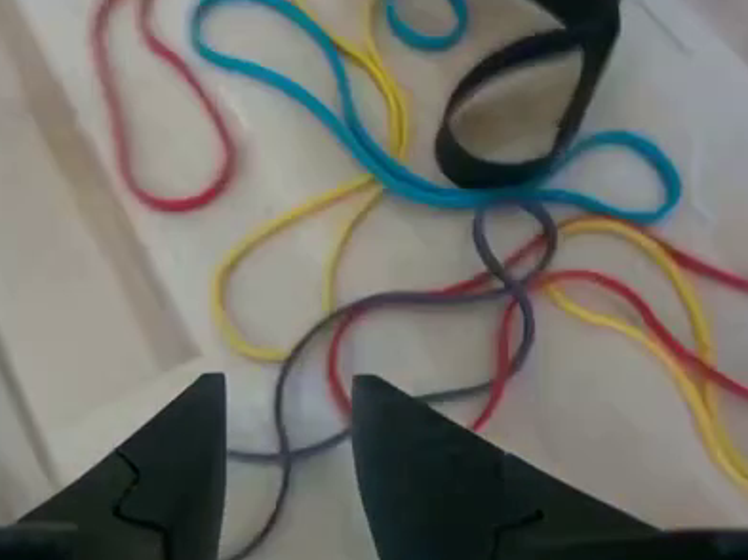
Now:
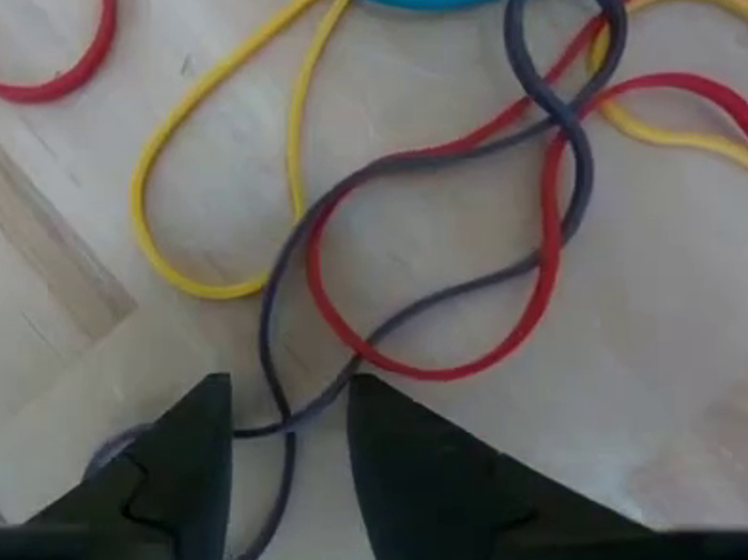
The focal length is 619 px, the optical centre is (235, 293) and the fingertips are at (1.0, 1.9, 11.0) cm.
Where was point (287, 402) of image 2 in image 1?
[287, 439]
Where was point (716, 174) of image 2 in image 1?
[626, 350]
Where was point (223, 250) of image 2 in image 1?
[267, 328]
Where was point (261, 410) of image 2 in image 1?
[269, 443]
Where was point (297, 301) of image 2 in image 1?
[312, 376]
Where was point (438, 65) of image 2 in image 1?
[433, 241]
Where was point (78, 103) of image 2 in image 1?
[194, 216]
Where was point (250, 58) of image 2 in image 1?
[311, 212]
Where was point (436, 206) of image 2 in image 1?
[426, 334]
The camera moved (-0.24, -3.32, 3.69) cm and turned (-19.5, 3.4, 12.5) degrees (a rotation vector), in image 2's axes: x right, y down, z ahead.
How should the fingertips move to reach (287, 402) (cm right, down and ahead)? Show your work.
In image 1: (287, 439)
Lens distortion: small
With the camera's turn undone = (287, 439) rotated by (19.5, -3.4, -12.5) degrees = (256, 217)
Shift in y = 217 - 402 = -185 px
Pixels from centre = 217 - 293 = -76 px
Depth = (focal length * move down - pixels from centre * move ahead) / shift = (619 * (-3.32) - (-76) * 3.69) / (-185) = (-2055.08 - (-280.44)) / (-185) = -1774.64 / (-185) = 9.6 cm
Right of the camera = (x - centre x) * depth / focal length = (287 - 235) * 9.6 / 619 = 0.8 cm
Down from the camera = (y - centre y) * depth / focal length = (402 - 293) * 9.6 / 619 = 1.7 cm
From the fingertips = (right, down, depth) - fingertips = (0.8, 1.7, 9.6) - (1.0, 1.9, 11.0) = (-0.2, -0.2, -1.4) cm
If I closed now, would that point be between the fingertips? yes
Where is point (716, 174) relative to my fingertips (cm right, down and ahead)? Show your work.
In image 1: (626, 350)
Lens distortion: small
With the camera's turn undone = (626, 350) rotated by (19.5, -3.4, -12.5) degrees = (574, 54)
Shift in x = 574 - 716 = -142 px
Pixels from centre = 574 - 235 = 339 px
Depth = (focal length * move right - pixels from centre * move ahead) / shift = (619 * (-0.24) - 339 * 3.69) / (-142) = (-148.56 - 1250.91) / (-142) = -1399.47 / (-142) = 9.9 cm
Right of the camera = (x - centre x) * depth / focal length = (716 - 235) * 9.9 / 619 = 7.7 cm
Down from the camera = (y - centre y) * depth / focal length = (174 - 293) * 9.9 / 619 = -1.9 cm
From the fingertips = (right, down, depth) - fingertips = (7.7, -1.9, 9.9) - (1.0, 1.9, 11.0) = (6.7, -3.8, -1.1) cm
If I closed now, would that point be between the fingertips? no
